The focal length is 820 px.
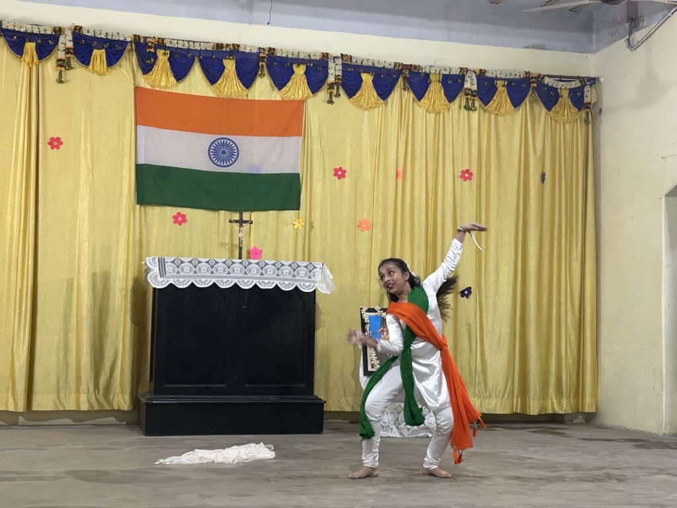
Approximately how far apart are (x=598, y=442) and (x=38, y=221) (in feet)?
15.6

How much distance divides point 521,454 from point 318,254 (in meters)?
2.56

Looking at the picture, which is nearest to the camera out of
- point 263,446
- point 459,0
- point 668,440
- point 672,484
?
point 672,484

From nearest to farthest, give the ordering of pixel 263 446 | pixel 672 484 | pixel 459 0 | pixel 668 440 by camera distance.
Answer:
pixel 672 484, pixel 263 446, pixel 668 440, pixel 459 0

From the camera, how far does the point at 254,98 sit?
723 cm

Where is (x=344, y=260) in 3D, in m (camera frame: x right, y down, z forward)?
(0.05, 0.06, 7.27)

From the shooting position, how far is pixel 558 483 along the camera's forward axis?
4.42 m

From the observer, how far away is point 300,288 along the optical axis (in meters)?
6.41

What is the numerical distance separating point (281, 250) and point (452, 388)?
2935mm

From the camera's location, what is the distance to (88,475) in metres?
4.40

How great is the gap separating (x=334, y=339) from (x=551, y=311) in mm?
2056

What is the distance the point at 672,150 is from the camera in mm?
6871

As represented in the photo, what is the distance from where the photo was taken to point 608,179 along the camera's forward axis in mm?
7711

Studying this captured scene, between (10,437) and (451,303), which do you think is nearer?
(10,437)

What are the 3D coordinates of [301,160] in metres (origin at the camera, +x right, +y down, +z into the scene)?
(-0.32, -0.82, 7.25)

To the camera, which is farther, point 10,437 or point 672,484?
point 10,437

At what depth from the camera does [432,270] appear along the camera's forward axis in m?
7.42

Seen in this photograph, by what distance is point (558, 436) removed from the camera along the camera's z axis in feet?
21.7

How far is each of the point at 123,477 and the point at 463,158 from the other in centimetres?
448

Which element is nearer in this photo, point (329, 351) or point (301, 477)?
point (301, 477)

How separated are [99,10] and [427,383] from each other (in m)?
4.51

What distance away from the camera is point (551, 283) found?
7.67m

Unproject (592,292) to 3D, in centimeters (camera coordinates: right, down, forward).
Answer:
(236, 35, 768)
